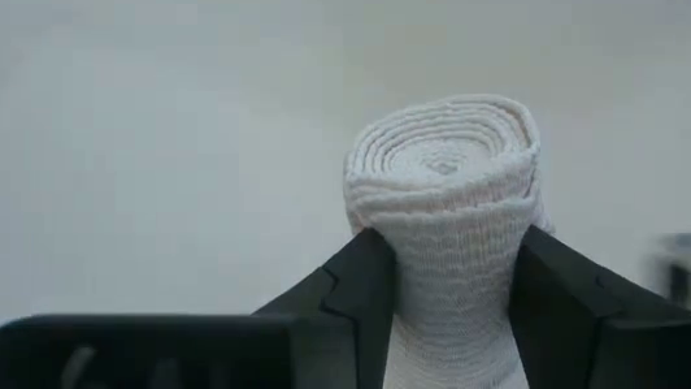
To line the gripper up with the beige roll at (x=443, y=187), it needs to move 0.3 cm to the left.
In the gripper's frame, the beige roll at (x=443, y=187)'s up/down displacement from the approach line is 2.0 cm up.
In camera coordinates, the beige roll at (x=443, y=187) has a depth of 8.5 cm.
